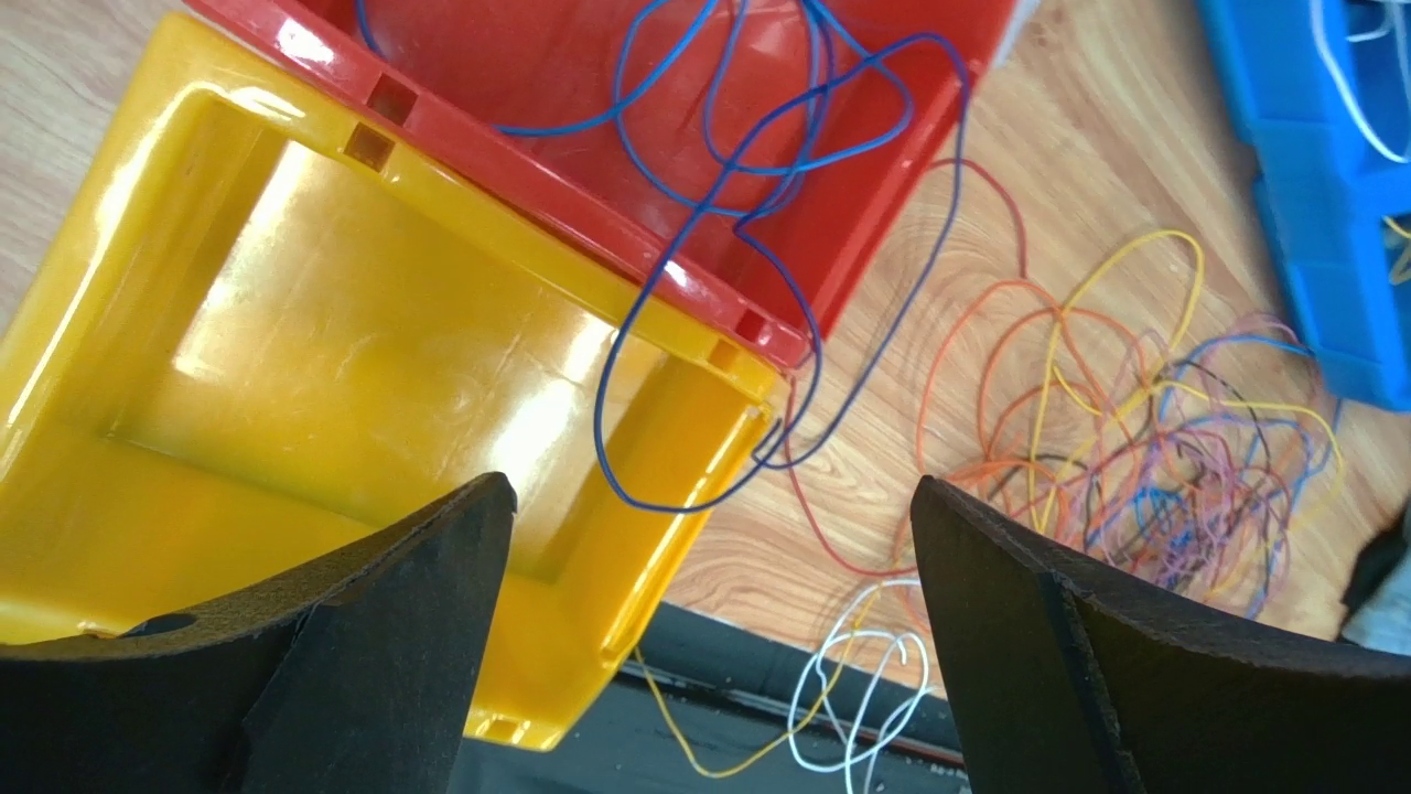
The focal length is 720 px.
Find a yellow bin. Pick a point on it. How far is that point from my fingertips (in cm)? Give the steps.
Where the fingertips would meet: pixel (712, 495), depth ≈ 14.9 cm
Yellow bin: pixel (305, 343), depth ≈ 20.8 cm
Forward = object depth − fingertip depth = 20.8 − 14.9 = 5.9 cm
Right of the fingertips ≈ -11.9 cm
Down from the fingertips ≈ -3.7 cm
Straight-line distance = √(forward² + right² + down²) = √(5.9² + (-11.9)² + (-3.7)²) = 13.8 cm
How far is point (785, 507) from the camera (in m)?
0.30
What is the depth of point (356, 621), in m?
0.08
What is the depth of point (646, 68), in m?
0.22
